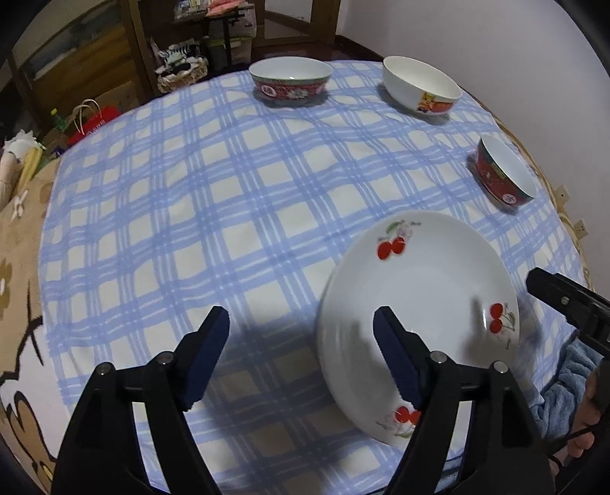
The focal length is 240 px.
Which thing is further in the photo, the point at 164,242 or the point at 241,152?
the point at 241,152

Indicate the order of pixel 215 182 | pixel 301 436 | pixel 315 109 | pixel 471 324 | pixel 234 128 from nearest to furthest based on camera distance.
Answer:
pixel 301 436, pixel 471 324, pixel 215 182, pixel 234 128, pixel 315 109

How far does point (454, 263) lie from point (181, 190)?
0.276 meters

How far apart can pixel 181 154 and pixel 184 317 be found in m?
0.188

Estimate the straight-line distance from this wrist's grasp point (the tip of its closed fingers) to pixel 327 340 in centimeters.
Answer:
3.0

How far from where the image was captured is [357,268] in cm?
16.6

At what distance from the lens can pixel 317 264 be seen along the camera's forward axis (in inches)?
7.47

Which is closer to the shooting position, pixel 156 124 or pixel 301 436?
pixel 301 436

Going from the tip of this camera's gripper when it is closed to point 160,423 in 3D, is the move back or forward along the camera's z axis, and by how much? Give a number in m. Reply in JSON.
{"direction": "back", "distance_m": 0.090}

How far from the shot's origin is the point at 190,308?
0.550 ft

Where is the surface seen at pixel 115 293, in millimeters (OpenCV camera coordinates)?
(-176, 42, 167)

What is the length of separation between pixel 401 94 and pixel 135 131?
1.301 ft

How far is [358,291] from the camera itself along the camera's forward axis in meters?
0.170

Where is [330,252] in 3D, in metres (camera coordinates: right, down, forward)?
(0.023, 0.003, 0.194)

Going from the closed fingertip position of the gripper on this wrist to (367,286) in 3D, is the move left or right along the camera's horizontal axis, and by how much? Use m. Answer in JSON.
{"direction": "right", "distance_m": 0.050}

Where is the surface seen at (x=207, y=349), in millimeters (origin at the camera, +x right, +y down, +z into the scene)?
(-38, 41, 83)

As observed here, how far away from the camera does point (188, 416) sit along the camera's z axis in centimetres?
13.4

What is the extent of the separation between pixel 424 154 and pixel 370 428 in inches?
11.39

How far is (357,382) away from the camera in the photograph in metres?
0.138

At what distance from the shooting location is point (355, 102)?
288 millimetres

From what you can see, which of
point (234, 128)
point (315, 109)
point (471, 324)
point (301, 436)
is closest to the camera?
point (301, 436)

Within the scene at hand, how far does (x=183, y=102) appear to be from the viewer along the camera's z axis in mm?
273

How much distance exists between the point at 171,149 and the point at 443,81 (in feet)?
1.439

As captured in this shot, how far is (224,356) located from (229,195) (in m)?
0.143

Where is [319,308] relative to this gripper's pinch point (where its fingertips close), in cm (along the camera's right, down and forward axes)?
(1.4, 1.2, 4.6)

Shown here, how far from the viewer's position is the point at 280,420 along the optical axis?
0.140 metres

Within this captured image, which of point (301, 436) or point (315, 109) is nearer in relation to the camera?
point (301, 436)
